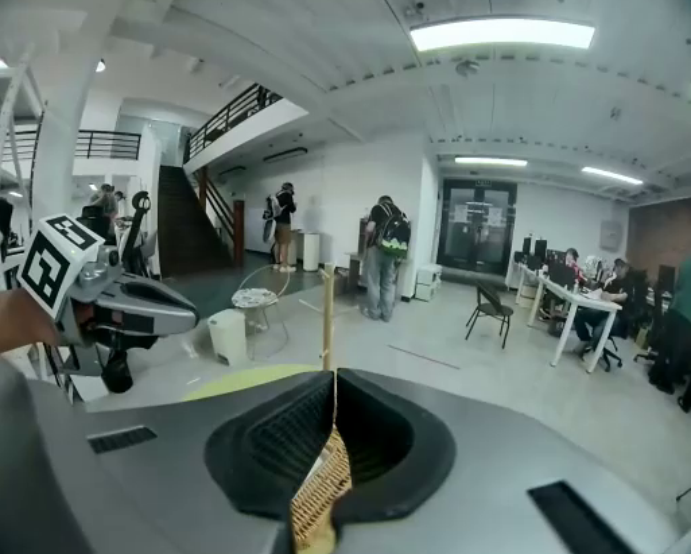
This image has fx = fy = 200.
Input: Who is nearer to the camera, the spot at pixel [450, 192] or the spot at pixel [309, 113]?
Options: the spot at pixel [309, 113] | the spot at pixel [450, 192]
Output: the spot at pixel [309, 113]
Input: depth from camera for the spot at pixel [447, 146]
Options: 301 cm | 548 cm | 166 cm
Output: 301 cm
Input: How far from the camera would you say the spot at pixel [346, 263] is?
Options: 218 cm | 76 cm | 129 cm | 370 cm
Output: 370 cm
